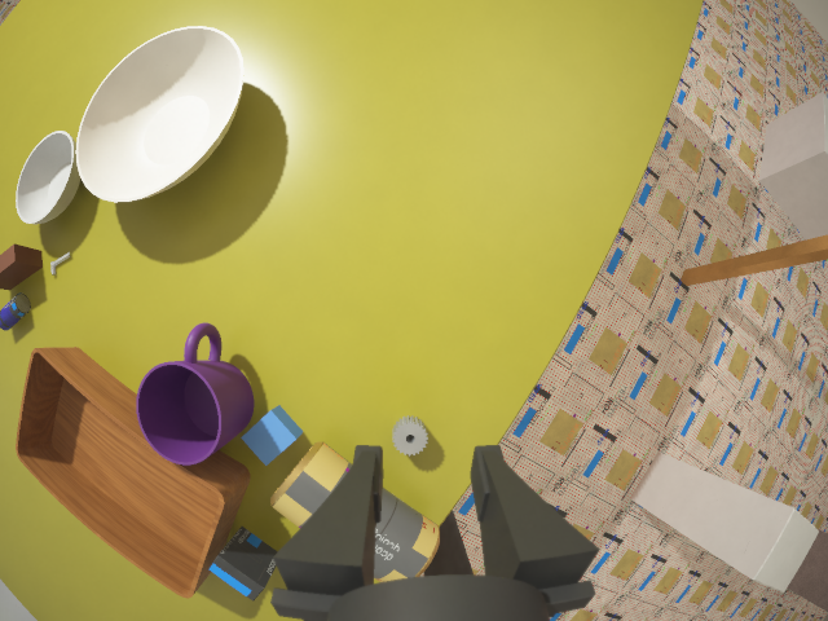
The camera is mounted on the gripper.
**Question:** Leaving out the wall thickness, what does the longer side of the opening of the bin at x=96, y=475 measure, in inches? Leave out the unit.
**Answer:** 9

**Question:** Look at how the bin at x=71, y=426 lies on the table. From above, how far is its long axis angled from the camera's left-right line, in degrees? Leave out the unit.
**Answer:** 26

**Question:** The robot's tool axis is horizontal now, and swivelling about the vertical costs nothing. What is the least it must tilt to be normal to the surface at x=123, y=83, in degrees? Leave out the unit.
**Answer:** 32

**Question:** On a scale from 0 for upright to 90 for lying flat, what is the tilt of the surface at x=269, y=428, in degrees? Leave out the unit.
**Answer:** 90

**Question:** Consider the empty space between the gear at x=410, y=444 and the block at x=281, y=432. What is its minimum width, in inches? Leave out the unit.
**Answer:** 3

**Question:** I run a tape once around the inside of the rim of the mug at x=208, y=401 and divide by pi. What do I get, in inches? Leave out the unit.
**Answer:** 3

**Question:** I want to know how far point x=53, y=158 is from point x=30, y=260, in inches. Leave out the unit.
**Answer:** 5

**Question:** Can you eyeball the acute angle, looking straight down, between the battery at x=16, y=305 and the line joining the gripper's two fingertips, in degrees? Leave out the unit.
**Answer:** 25

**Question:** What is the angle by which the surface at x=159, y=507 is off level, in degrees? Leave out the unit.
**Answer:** 0

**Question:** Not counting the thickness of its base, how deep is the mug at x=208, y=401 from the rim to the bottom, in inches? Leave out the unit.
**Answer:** 3

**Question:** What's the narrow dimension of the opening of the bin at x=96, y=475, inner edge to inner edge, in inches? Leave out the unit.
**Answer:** 5

